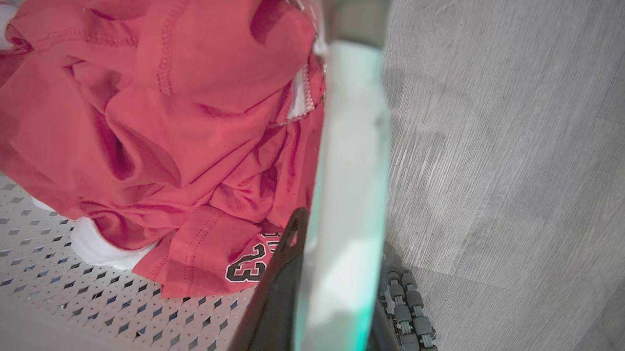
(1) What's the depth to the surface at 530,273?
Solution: ~414 mm
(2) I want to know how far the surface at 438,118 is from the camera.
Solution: ~384 mm
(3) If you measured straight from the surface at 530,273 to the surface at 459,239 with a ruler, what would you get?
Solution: ~145 mm
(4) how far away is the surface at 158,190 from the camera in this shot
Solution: ~174 mm
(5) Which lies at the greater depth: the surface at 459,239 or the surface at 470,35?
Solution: The surface at 459,239
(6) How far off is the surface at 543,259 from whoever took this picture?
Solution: ~405 mm
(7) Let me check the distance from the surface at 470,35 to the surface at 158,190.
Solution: ~452 mm
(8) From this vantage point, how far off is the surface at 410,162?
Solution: ~404 mm
